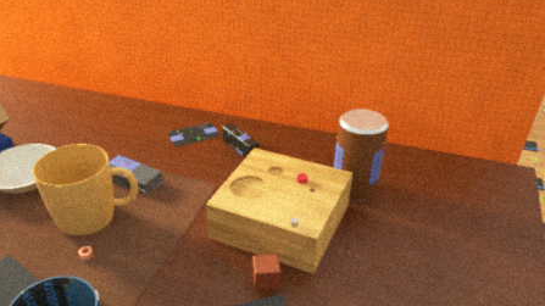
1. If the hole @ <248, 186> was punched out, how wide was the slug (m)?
0.05 meters
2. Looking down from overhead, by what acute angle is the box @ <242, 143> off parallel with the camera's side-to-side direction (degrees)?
52°
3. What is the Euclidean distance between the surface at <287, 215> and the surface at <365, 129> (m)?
0.16 meters
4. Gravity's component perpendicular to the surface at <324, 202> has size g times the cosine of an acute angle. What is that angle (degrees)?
0°
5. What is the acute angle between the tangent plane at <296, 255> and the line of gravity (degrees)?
0°
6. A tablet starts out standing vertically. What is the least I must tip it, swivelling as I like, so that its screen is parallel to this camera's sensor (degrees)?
34°
